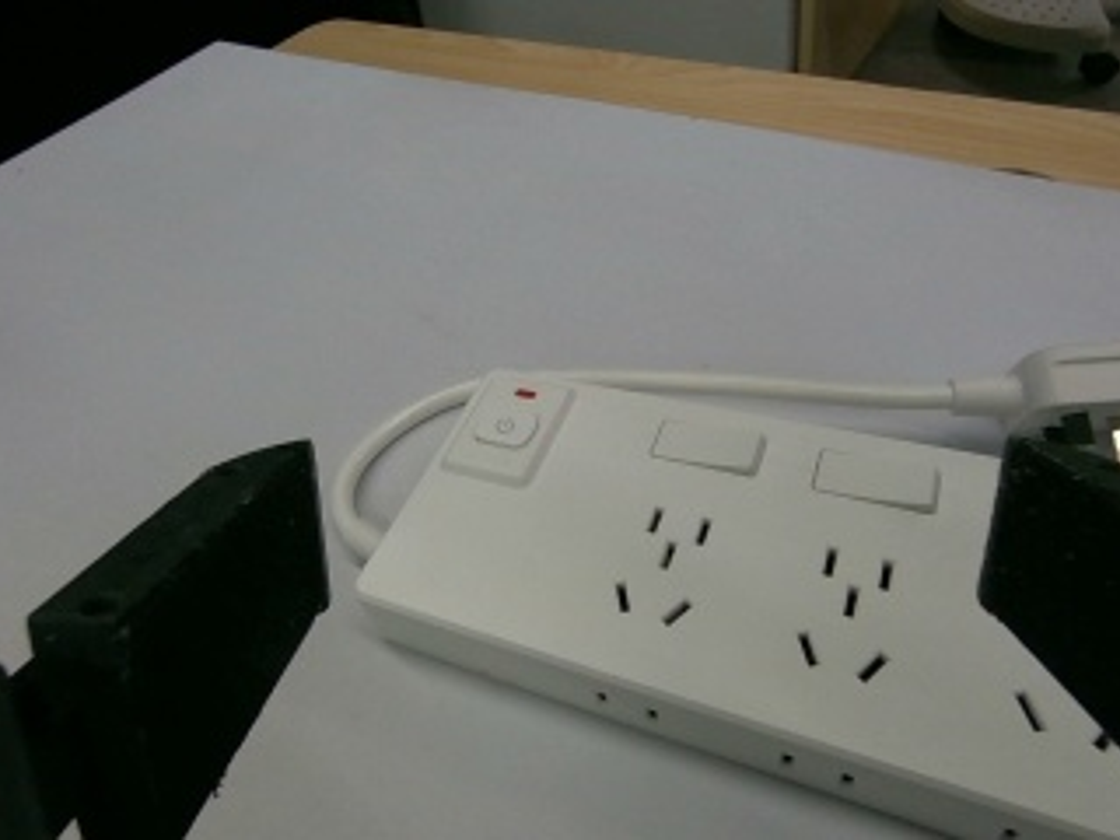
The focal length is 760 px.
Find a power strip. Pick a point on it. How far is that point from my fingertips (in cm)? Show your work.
Where the fingertips would meet: pixel (646, 463), depth ≈ 11.2 cm
Power strip: pixel (694, 565), depth ≈ 18.7 cm
Forward = object depth - fingertip depth = 18.7 - 11.2 = 7.5 cm
Right of the fingertips ≈ 1.8 cm
Down from the fingertips ≈ 2.9 cm
Total distance = √(forward² + right² + down²) = √(7.5² + 1.8² + 2.9²) = 8.2 cm
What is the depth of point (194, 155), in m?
0.447
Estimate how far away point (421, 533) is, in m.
0.206
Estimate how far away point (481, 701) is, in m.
0.197
